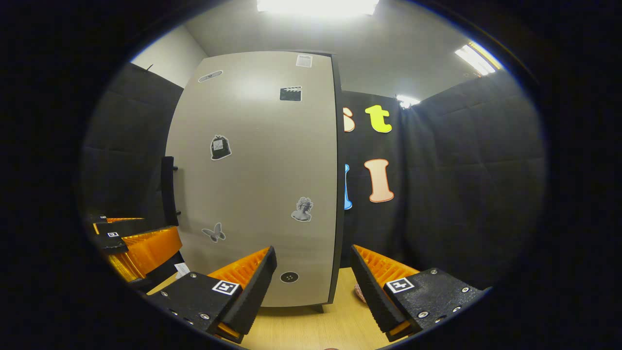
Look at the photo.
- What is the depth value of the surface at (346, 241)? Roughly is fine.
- The camera sees the surface at (346, 241) at a depth of 0.83 m.
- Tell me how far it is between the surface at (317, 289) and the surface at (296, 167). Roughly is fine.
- The direct distance between the surface at (317, 289) and the surface at (296, 167) works out to 0.32 m.
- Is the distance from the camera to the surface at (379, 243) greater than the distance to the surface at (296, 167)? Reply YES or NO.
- YES
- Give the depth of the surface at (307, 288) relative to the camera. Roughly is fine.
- The surface at (307, 288) sits 0.27 m from the camera.
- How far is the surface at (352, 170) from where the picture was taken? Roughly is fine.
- Relative to the camera, the surface at (352, 170) sits at a depth of 0.93 m.
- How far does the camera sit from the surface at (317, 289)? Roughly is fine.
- The camera sees the surface at (317, 289) at a depth of 0.27 m.
